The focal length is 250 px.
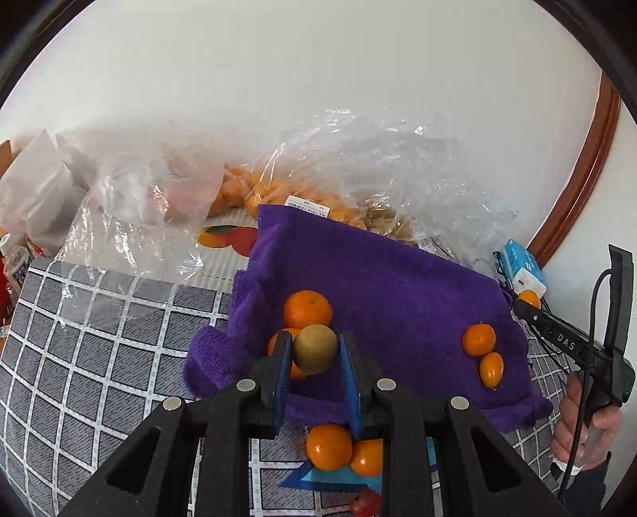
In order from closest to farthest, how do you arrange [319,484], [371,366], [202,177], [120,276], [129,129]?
[371,366] < [319,484] < [120,276] < [202,177] < [129,129]

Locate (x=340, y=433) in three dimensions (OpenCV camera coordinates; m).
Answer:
(0.017, 0.105, 0.138)

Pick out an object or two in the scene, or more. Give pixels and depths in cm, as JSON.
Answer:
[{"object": "greenish-brown round fruit", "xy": [315, 348], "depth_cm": 11.1}, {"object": "purple towel", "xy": [382, 286], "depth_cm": 27.7}]

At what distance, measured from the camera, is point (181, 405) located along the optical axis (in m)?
0.062

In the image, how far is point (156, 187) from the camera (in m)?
0.210

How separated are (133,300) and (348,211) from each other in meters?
0.273

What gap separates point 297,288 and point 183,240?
0.385 feet

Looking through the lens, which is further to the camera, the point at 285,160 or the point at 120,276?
the point at 285,160

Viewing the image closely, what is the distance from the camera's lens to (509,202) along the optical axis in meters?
0.399

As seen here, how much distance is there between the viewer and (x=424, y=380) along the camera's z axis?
20.4cm

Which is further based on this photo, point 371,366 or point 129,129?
point 129,129

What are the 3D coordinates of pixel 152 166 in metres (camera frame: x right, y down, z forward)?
(-0.184, -0.124, 0.212)

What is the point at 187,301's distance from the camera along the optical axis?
0.641 ft

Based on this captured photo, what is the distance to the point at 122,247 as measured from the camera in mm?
188

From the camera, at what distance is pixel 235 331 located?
0.158m

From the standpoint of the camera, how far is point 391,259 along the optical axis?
0.957ft

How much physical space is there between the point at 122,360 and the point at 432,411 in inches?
8.33

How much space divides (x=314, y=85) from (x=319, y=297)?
297mm
